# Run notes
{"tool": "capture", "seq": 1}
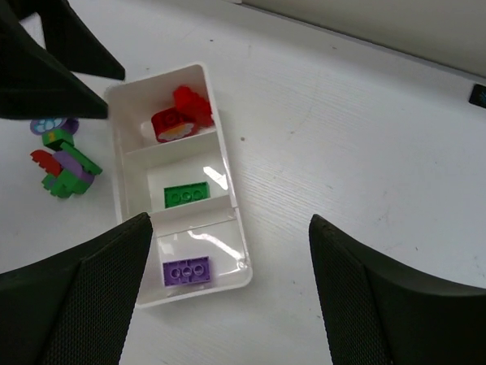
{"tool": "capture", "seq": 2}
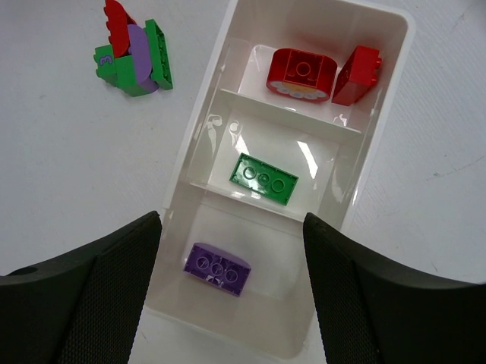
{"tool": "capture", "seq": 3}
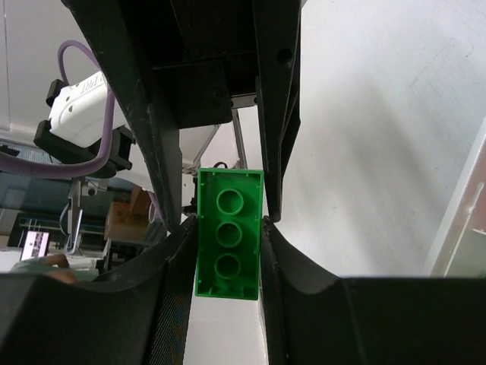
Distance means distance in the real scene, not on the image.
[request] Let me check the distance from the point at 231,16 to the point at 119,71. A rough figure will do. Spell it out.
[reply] sixty-one millimetres
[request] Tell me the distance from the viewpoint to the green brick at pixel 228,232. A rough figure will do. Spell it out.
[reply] one hundred forty-five millimetres
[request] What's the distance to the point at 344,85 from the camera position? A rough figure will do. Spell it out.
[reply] four hundred eighty millimetres
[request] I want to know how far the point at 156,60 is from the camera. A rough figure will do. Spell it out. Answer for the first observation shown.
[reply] five hundred thirty-four millimetres
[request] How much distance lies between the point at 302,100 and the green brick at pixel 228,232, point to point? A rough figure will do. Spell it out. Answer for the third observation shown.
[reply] four hundred eighty-four millimetres
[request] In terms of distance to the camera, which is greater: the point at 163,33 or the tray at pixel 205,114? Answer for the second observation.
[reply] the point at 163,33
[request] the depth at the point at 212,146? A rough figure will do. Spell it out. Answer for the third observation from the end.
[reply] four hundred fifty-nine millimetres
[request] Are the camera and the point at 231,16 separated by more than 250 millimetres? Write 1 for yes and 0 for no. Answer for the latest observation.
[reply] 0
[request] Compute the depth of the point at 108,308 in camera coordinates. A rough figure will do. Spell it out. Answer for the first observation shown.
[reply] one hundred three millimetres
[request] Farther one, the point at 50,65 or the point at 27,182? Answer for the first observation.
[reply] the point at 27,182
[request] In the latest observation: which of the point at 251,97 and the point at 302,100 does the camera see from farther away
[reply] the point at 302,100
